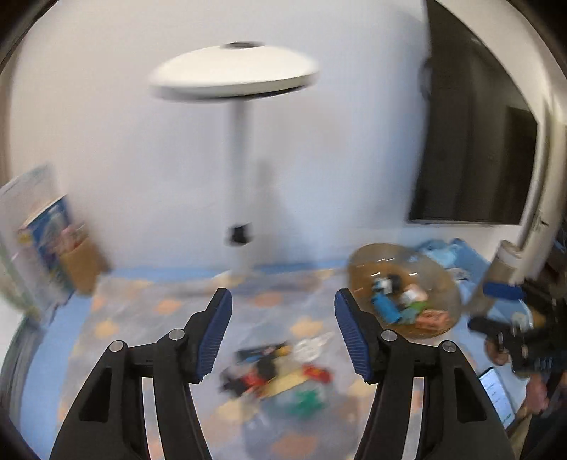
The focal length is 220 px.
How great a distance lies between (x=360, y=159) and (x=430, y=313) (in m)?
0.344

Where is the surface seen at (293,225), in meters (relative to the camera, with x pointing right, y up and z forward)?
(0.027, 0.025, 0.464)

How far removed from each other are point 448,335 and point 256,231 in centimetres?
46.7

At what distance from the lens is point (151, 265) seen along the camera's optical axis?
1.440ft

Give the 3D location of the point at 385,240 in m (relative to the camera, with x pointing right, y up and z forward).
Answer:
(0.281, -0.010, 0.542)

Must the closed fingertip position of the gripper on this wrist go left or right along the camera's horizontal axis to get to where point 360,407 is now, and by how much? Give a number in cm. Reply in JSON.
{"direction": "right", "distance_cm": 11.1}

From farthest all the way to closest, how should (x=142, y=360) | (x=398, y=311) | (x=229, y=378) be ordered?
1. (x=398, y=311)
2. (x=229, y=378)
3. (x=142, y=360)

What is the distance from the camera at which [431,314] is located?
327 mm

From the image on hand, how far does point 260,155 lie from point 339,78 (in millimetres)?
217

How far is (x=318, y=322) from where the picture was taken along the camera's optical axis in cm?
36.3

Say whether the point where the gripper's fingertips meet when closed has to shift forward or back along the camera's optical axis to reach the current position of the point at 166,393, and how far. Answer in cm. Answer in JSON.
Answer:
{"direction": "back", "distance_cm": 8.5}

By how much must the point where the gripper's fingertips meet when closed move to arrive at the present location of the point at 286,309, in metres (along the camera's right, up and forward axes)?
(0.010, -0.094, 0.243)

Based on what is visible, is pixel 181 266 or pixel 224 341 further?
pixel 181 266

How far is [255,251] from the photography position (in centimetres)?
47.6

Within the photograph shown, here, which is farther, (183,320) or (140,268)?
(140,268)

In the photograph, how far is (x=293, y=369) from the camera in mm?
280

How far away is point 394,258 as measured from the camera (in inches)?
18.50

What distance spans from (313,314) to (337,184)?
26.4cm

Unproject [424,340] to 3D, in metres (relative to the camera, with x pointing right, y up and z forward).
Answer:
(0.269, -0.195, 0.310)

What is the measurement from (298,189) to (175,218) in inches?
10.00

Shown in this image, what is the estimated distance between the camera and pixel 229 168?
1.240 ft

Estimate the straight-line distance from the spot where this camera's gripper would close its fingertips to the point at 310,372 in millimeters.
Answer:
215

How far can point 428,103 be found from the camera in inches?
10.95

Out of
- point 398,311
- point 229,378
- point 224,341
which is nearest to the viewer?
point 229,378

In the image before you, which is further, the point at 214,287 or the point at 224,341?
the point at 214,287

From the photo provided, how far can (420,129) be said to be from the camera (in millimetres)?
391

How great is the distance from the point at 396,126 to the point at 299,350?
0.480 metres
